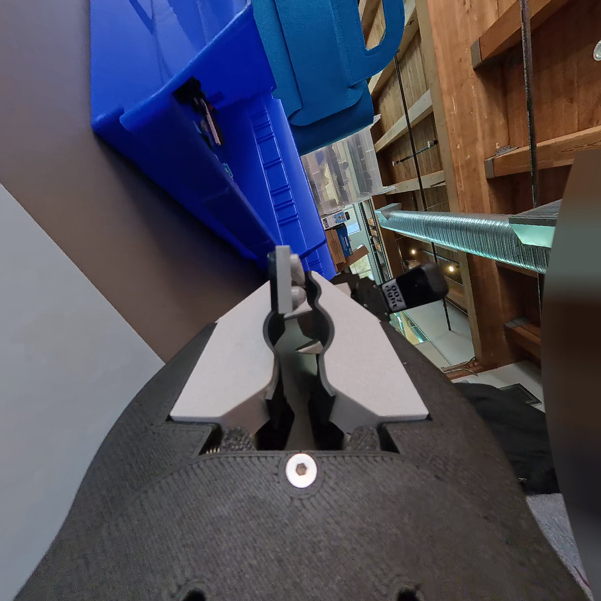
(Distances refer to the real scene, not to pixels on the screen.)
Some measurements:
the point at column 136, row 48–the point at column 228, row 220 distance:
10.2 centimetres.
distant one of the point at column 136, row 48, the point at column 499, row 351:
The point at column 499, row 351.
camera proximity the point at column 228, row 220 vs the point at column 128, row 131:
The point at column 128, row 131.
